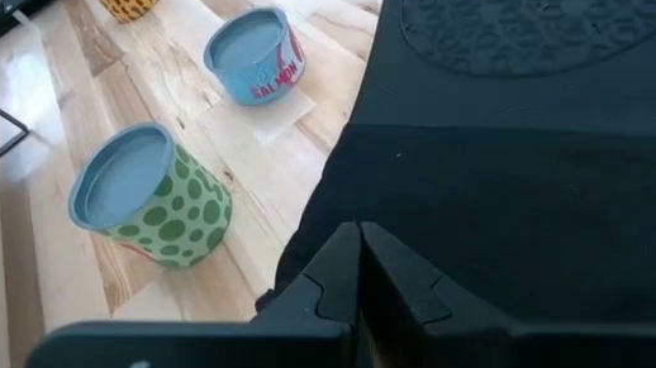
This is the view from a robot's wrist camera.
- Exceeds 10 centimeters in width: the blue salmon can located at (x=256, y=53)?
A: Yes
B: No
- B
- Find the depth of the green-spotted can located at (x=152, y=197).
A: 37.6 centimeters
B: 19.5 centimeters
C: 10.1 centimeters
- B
